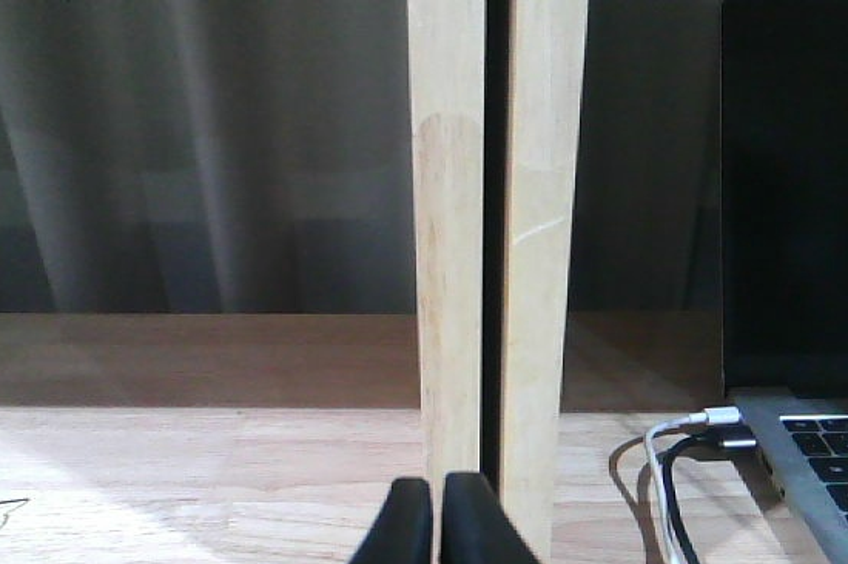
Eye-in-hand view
end effector lateral offset to the pale wooden post at (549, 26) (cm; use signs: + is right)	+3
Wrist image vertical direction from the gripper's centerline for the pale wooden post at (549, 26)	up
the grey laptop in-plane TCP correction (cm; count right and down as positive)	+21, -5
